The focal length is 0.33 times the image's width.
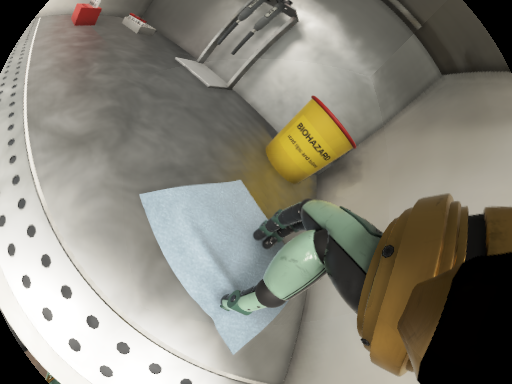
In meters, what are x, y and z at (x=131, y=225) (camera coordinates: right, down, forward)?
(-0.095, 0.026, 0.104)

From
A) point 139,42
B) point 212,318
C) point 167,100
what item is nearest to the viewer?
point 212,318

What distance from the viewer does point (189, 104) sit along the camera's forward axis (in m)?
0.25

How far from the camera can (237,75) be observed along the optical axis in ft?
1.30

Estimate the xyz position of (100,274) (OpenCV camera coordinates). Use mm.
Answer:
(-102, 54, 69)

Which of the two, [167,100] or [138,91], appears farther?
[167,100]

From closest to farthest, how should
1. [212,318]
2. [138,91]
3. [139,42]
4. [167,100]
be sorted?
[212,318], [138,91], [167,100], [139,42]

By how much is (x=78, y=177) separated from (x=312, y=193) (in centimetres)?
42.9

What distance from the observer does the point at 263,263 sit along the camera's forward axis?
175 mm

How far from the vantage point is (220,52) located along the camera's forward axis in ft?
1.38

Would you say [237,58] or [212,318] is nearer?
[212,318]

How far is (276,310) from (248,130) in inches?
13.03

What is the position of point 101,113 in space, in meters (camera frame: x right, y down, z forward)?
(-0.175, -0.089, 0.121)

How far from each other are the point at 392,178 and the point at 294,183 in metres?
0.20

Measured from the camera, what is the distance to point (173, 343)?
74mm

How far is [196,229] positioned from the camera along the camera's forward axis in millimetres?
143

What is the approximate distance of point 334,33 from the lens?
0.964 feet

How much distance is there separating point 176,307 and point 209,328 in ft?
0.10

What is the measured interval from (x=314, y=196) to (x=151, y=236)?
37.0cm

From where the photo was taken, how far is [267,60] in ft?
1.31

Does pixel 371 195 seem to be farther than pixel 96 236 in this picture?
Yes

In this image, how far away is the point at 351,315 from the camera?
4.61 inches

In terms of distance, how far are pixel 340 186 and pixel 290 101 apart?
28.4 centimetres
